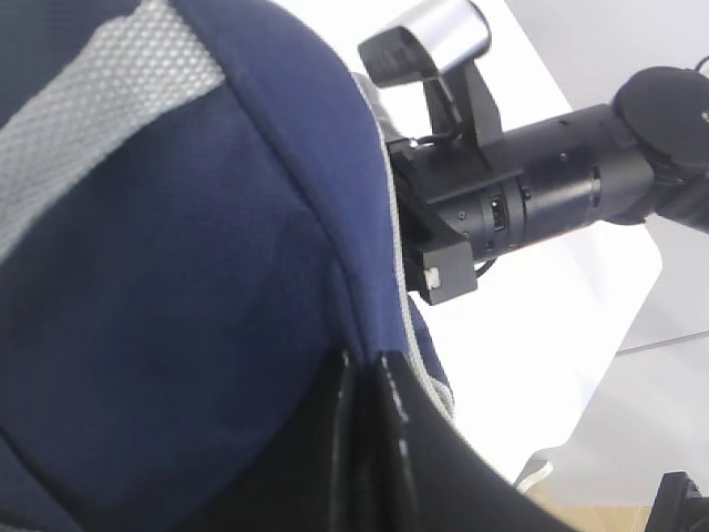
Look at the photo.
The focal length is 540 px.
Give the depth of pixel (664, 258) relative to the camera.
Somewhere near 828 millimeters.
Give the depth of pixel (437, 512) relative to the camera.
Somewhere near 63 millimeters.
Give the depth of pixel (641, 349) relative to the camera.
Somewhere near 943 millimeters.
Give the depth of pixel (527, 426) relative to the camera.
Somewhere near 471 millimeters.
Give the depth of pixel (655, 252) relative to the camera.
Somewhere near 753 millimeters.
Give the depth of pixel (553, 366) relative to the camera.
Somewhere near 522 millimeters.
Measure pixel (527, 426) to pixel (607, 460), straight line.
About 793 millimeters.
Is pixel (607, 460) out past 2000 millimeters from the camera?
no
